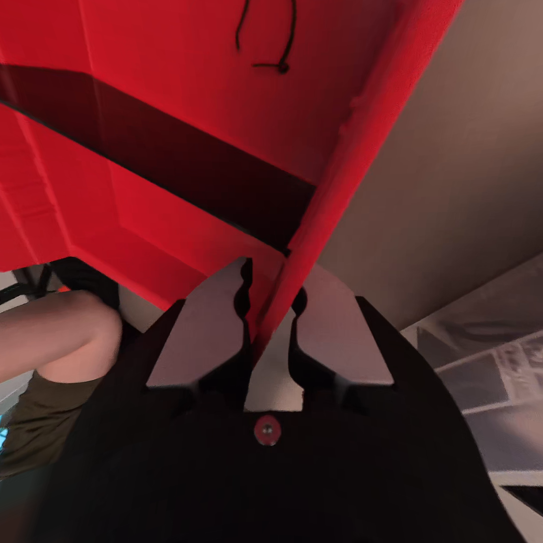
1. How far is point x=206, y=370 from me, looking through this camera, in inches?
Around 2.6 in.
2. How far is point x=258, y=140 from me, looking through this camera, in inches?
Around 5.5 in.
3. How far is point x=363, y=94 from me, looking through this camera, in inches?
Around 2.6 in.
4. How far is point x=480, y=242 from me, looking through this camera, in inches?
Around 4.9 in.
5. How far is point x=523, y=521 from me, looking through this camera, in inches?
Around 9.4 in.
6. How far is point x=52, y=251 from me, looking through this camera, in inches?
Around 7.9 in.
